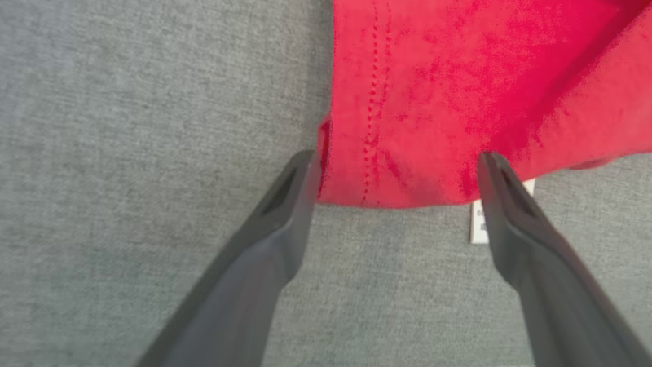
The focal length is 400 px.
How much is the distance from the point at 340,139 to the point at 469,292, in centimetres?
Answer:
7.1
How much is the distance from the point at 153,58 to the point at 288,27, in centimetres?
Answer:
3.8
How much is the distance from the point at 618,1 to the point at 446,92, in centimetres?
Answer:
8.1
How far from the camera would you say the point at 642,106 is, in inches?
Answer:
4.8
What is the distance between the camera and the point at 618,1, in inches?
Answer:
5.2
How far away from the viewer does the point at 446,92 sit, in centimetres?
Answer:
12.8
